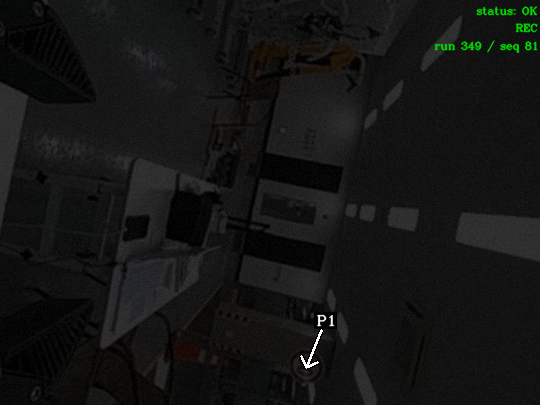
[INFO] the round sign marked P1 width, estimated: 0.44 metres
